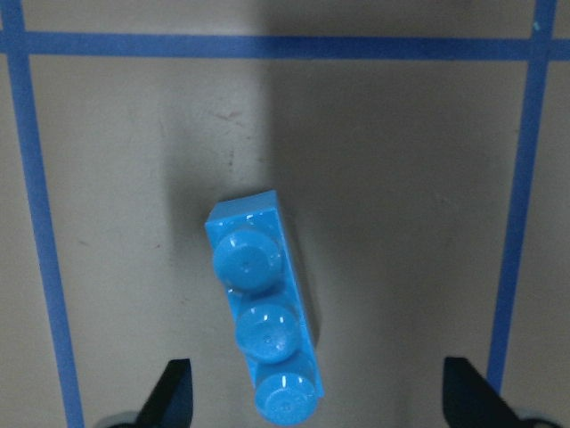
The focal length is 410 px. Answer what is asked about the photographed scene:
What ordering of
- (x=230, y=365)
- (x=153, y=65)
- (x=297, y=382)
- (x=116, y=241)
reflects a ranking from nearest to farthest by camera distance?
1. (x=297, y=382)
2. (x=153, y=65)
3. (x=116, y=241)
4. (x=230, y=365)

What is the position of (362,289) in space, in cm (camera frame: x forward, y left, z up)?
(22.1, -4.0, -3.9)

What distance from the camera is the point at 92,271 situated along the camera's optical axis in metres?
0.215

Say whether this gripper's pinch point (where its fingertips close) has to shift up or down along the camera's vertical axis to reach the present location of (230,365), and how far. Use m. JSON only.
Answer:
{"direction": "down", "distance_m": 0.026}

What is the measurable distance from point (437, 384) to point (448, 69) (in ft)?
0.567

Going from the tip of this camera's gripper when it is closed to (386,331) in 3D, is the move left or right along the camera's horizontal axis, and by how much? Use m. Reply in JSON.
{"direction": "right", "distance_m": 0.043}

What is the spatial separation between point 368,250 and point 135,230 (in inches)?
4.71

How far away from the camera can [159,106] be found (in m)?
0.194

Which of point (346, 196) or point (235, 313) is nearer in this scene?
point (235, 313)

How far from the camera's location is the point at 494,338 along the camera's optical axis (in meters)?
0.230

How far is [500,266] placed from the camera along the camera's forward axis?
0.720ft

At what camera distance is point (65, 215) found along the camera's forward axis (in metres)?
0.206

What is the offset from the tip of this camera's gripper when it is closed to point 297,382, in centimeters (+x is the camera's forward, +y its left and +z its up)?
(0.8, 0.8, -1.1)

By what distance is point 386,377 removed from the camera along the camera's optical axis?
23.7 centimetres

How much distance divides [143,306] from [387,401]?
0.490ft

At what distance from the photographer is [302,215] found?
0.209 m

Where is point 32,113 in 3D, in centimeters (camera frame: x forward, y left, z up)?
(19.2, 11.9, 4.8)

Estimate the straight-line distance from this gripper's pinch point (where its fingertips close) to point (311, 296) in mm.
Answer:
63

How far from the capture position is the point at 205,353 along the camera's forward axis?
0.229m

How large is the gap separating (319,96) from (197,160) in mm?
66

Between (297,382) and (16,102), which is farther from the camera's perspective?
(16,102)

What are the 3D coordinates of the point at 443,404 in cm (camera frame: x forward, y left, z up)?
(14.6, -5.5, -6.7)

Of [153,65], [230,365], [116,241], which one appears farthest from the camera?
[230,365]

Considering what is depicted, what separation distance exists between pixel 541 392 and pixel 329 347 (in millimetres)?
131

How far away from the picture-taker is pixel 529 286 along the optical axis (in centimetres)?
22.4

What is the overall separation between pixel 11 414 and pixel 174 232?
14.8 centimetres

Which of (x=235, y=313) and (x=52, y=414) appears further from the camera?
(x=52, y=414)
